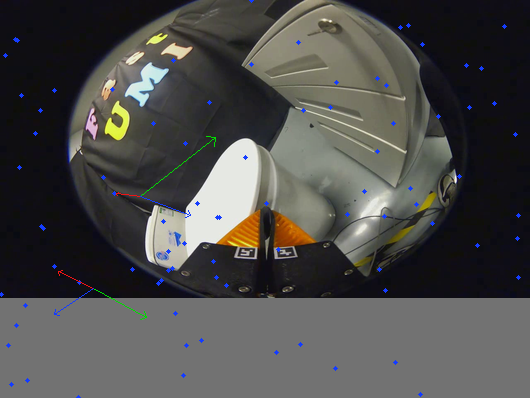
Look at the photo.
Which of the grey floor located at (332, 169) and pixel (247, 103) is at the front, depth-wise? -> the grey floor located at (332, 169)
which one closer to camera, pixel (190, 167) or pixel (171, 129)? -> pixel (171, 129)
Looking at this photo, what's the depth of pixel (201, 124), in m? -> 0.861 meters
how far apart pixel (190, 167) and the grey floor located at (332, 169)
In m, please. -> 0.962 meters
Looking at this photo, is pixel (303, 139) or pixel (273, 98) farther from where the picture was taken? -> pixel (273, 98)
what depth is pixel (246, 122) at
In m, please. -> 1.012 meters
